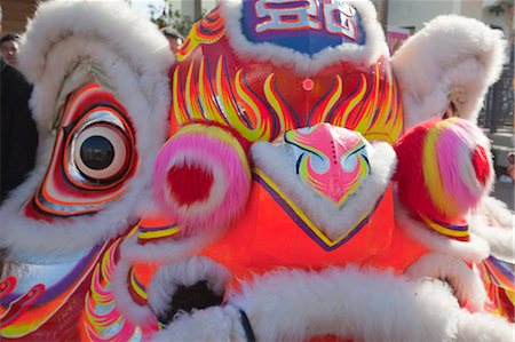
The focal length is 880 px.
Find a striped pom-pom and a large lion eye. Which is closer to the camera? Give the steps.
Striped pom-pom: pixel (203, 177), depth ≈ 125.6 cm
Large lion eye: pixel (98, 149), depth ≈ 152.6 cm
Compare the depths: 125.6 < 152.6
Closer to the camera: striped pom-pom
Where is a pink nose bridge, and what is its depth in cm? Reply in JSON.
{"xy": [330, 160], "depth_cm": 125.3}
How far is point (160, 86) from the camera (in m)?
1.529
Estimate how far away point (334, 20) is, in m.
1.454
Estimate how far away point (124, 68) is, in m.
1.543
